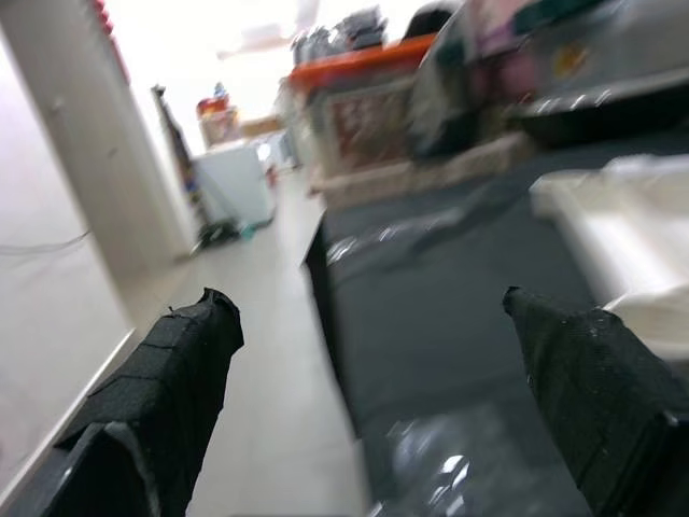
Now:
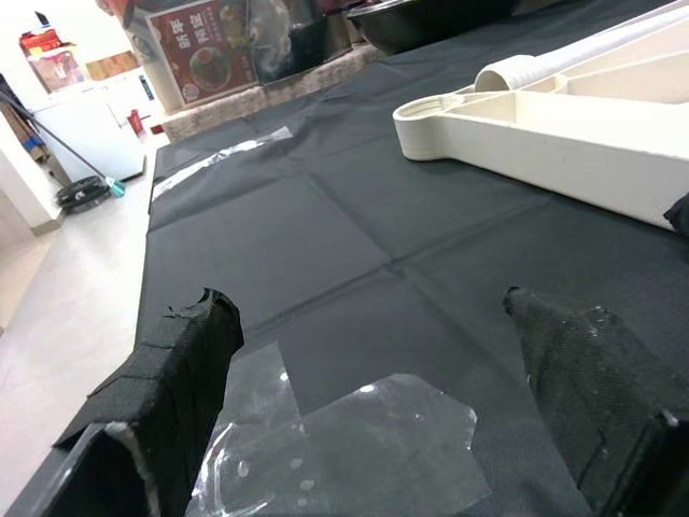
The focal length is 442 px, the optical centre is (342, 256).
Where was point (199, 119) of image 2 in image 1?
[351, 187]
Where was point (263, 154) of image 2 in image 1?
[436, 233]
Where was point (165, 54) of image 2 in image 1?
[334, 129]
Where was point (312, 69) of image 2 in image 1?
[460, 154]
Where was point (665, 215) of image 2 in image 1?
out of view
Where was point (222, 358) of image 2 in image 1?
on the gripper
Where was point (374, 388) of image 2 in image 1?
hidden
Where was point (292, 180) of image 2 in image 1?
[472, 263]
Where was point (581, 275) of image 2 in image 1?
out of view
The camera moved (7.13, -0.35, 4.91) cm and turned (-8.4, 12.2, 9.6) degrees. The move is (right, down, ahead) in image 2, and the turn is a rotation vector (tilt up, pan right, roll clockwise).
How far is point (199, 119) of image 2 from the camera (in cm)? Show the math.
In image 1: (351, 187)
Lens distortion: small
Without the rotation = (351, 187) rotated by (8.4, -12.2, -9.6) degrees = (237, 124)
Disparity in x = 237 - 199 = 38 px
Pixels from centre = 237 - 342 = -105 px
Depth = (focal length * move right - pixels from centre * move ahead) / disparity = (442 * 7.13 - (-105) * 4.91) / 38 = (3151.46 - (-515.55)) / 38 = 3667.01 / 38 = 96.5 cm
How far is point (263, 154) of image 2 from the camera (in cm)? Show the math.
In image 1: (436, 233)
Lens distortion: small
Without the rotation = (436, 233) rotated by (8.4, -12.2, -9.6) degrees = (331, 161)
Disparity in x = 331 - 263 = 68 px
Pixels from centre = 331 - 342 = -11 px
Depth = (focal length * move right - pixels from centre * move ahead) / disparity = (442 * 7.13 - (-11) * 4.91) / 68 = (3151.46 - (-54.01)) / 68 = 3205.47 / 68 = 47.1 cm
